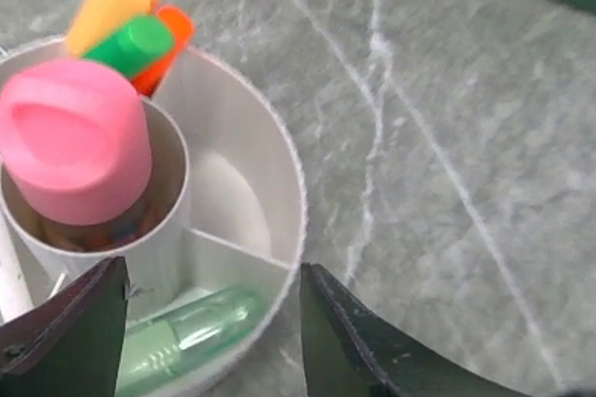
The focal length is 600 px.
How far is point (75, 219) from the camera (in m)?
0.177
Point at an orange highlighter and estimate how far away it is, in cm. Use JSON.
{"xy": [173, 17], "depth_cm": 21.8}
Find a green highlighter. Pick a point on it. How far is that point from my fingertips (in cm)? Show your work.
Where the fingertips would meet: pixel (214, 275), depth ≈ 14.9 cm
Green highlighter: pixel (142, 40), depth ≈ 19.6 cm
Ahead = object depth - fingertip depth = 19.6 - 14.9 = 4.7 cm
Right of the fingertips ≈ -2.5 cm
Down from the fingertips ≈ -7.1 cm
Straight-line distance = √(ahead² + right² + down²) = √(4.7² + (-2.5)² + (-7.1)²) = 8.9 cm
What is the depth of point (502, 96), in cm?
36.6
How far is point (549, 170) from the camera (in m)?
0.348
